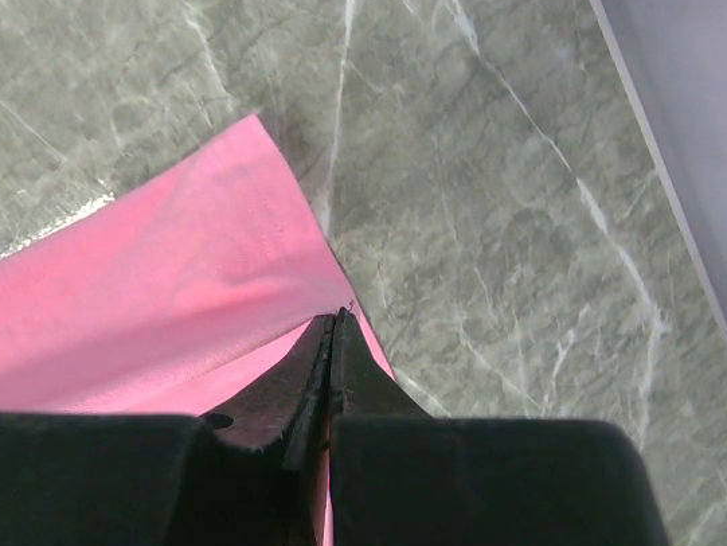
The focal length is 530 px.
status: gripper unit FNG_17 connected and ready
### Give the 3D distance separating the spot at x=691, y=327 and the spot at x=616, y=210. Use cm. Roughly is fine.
8 centimetres

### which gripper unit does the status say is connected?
the connected gripper unit is FNG_17.

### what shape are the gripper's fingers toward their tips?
tapered to a point

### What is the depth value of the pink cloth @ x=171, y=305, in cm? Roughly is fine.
23 centimetres

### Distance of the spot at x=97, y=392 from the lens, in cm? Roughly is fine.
24 centimetres

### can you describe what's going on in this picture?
a dark gripper is reaching in from the bottom, with its tips together at the edge of a piece of pink fabric. the fabric lies on a grey marble-look surface with white veins, and a plain pale greyish area shows in the top right corner.

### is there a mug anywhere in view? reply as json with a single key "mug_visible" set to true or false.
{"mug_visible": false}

